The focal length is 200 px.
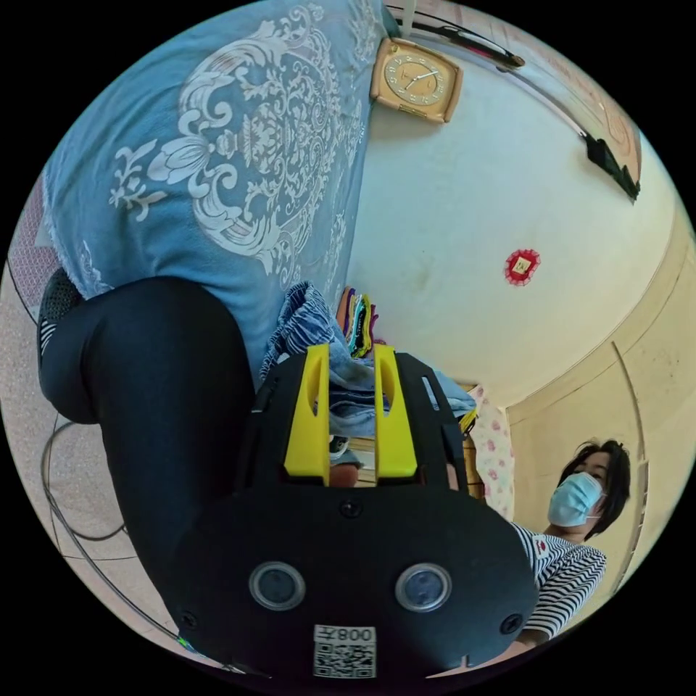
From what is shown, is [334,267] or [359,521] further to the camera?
[334,267]

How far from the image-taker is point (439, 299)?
1.220 m

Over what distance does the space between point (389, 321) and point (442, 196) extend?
88.9 cm

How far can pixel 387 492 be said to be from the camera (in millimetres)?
50

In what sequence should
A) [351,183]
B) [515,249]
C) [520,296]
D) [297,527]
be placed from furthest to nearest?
1. [520,296]
2. [515,249]
3. [351,183]
4. [297,527]

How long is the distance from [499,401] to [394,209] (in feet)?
8.232

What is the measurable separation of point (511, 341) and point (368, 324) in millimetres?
1254

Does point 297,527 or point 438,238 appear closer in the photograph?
point 297,527

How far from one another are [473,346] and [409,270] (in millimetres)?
886

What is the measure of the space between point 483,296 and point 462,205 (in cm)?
61.0

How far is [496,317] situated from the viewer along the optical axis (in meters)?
1.232

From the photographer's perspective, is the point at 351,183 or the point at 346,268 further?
the point at 346,268

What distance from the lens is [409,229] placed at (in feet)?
2.967

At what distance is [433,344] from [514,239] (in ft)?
3.202

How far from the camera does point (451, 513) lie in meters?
0.044

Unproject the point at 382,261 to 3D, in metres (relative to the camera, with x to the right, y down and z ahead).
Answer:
(0.177, -0.529, 1.082)

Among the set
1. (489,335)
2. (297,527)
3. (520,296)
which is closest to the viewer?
(297,527)

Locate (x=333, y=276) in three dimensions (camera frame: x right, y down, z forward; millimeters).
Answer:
(-65, -275, 688)

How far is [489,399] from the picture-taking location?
2.020 metres

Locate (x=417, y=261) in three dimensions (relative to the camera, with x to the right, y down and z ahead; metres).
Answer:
(0.376, -0.525, 1.045)

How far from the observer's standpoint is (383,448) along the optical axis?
6.9 cm

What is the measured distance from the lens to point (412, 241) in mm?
957

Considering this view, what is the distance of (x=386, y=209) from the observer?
33.09 inches
